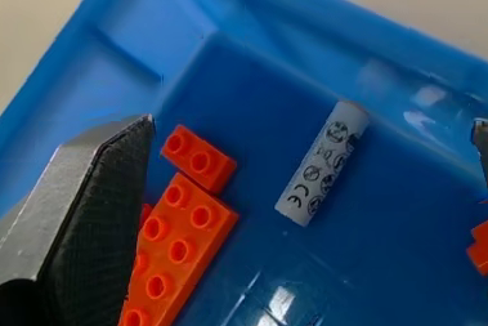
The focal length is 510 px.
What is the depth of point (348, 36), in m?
0.141
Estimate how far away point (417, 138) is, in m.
0.173
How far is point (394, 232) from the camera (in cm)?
16.8
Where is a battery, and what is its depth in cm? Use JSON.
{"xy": [322, 160], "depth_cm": 18.4}
